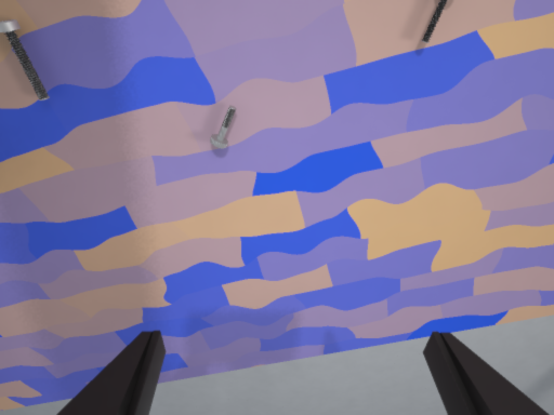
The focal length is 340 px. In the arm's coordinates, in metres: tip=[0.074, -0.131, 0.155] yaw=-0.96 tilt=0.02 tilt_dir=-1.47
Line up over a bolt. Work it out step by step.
Bolt: pixel (223, 130)
Going straight down, the gripper lands at: (280, 158)
Error right in the picture ≈ -0.031 m
Error up in the picture ≈ 0.019 m
Picture right, in the arm's axes = (cos(yaw), sin(yaw)) = (cos(-0.96), sin(-0.96)) = (0.574, -0.819)
Picture up, in the arm's axes = (-sin(yaw), cos(yaw)) = (0.819, 0.574)
Move = error right × picture right + error up × picture up = -0.031 × (0.574, -0.819) + 0.019 × (0.819, 0.574) = (-0.002, 0.036) m
Target = tip + move = (0.074, -0.131) + (-0.002, 0.036) = (0.072, -0.095) m
Distance to move = √((-0.002)² + 0.036²) = 0.036 m
Already lined up (within 0.02 m)? 0.036 ≥ 0.02, so no
